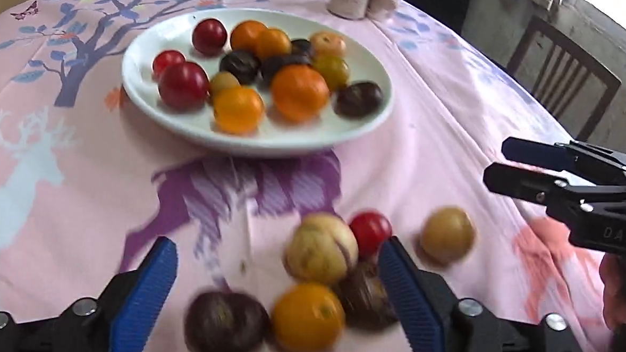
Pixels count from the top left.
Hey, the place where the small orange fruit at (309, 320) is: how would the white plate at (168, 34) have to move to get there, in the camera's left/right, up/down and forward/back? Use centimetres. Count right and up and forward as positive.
[13.2, -20.7, -18.8]

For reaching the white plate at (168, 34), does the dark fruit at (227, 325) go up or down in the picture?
up

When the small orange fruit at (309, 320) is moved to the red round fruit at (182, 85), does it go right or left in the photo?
left

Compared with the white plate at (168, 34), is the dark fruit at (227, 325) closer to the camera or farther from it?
closer

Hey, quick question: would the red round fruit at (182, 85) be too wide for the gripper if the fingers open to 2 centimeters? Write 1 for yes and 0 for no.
1

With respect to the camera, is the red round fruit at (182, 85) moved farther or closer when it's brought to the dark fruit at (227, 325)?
closer

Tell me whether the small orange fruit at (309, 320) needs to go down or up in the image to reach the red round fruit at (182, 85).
up

